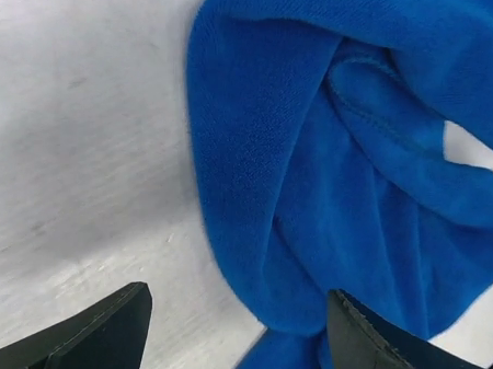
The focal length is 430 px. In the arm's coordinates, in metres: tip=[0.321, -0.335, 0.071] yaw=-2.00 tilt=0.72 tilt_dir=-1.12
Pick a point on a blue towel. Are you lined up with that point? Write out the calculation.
Blue towel: pixel (327, 83)
Going straight down, the gripper lands at: (178, 244)
Gap right in the picture ~ 0.069 m
Gap up in the picture ~ 0.070 m
Picture right, in the arm's axes = (cos(yaw), sin(yaw)) = (cos(-2.00), sin(-2.00)) = (-0.416, -0.909)
Picture up, in the arm's axes = (-sin(yaw), cos(yaw)) = (0.909, -0.416)
Move = gap right * picture right + gap up * picture up = 0.069 * (-0.416, -0.909) + 0.070 * (0.909, -0.416) = (0.035, -0.092) m
New position = tip + move = (0.321, -0.335) + (0.035, -0.092) = (0.356, -0.427) m
Length of the move = sqrt(0.035**2 + (-0.092)**2) = 0.098 m
Lined up (within 0.02 m)? 0.098 >= 0.02, so no
